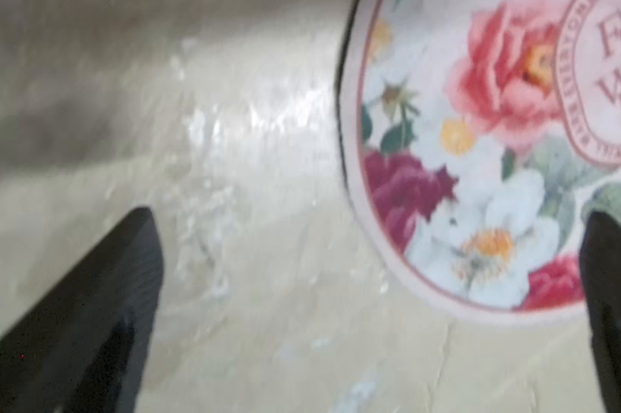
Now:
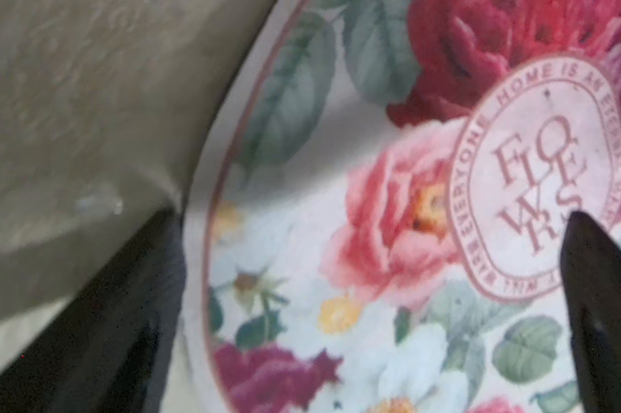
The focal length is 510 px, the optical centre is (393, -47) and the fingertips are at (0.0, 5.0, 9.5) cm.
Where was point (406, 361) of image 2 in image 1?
[509, 198]
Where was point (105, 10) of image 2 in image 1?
out of view
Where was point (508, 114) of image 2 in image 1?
out of view
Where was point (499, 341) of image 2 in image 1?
[588, 199]
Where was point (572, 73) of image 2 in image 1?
out of view
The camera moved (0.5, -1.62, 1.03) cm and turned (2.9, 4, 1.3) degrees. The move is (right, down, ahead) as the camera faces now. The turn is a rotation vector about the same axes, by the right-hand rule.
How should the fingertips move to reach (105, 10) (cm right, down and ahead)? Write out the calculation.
In image 1: out of view, so can't triangulate
Depth: about 7.8 cm
Right of the camera = (x - centre x) * depth / focal length = (105 - 393) * 7.8 / 510 = -4.4 cm
Down from the camera = (y - centre y) * depth / focal length = (10 - (-47)) * 7.8 / 510 = 0.9 cm
Offset = (right, down, depth) - fingertips = (-4.4, 0.9, 7.8) - (0.0, 5.0, 9.5) = (-4.4, -4.1, -1.7) cm
Would closing now pinch that exact spot? no
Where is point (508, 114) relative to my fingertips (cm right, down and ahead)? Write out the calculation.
In image 1: out of view, so can't triangulate
Depth: about 11.5 cm
Right of the camera: about 2.6 cm
Down from the camera: about 3.4 cm
Offset = (right, down, depth) - fingertips = (2.6, 3.4, 11.5) - (0.0, 5.0, 9.5) = (2.6, -1.6, 2.0) cm
Would closing now pinch that exact spot? no
